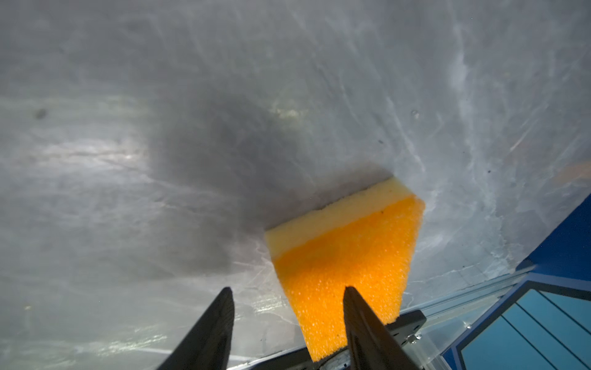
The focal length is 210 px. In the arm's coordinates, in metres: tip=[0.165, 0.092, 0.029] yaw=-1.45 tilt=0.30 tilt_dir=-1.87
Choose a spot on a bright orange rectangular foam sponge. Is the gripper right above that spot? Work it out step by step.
Bright orange rectangular foam sponge: at (347, 244)
Going straight down, the gripper lands at: (286, 297)
Error right in the picture: about 0.029 m
Error up in the picture: about 0.022 m
Picture right, in the arm's axes = (cos(yaw), sin(yaw)) = (cos(-1.45), sin(-1.45)) = (0.121, -0.993)
Picture up, in the arm's axes = (-sin(yaw), cos(yaw)) = (0.993, 0.121)
Move = error right * picture right + error up * picture up = 0.029 * (0.121, -0.993) + 0.022 * (0.993, 0.121) = (0.025, -0.026) m
New position = tip + move = (0.165, 0.092) + (0.025, -0.026) = (0.190, 0.066) m
Length of the move = sqrt(0.025^2 + (-0.026)^2) = 0.036 m
Lined up (within 0.02 m)? 0.036 >= 0.02, so no
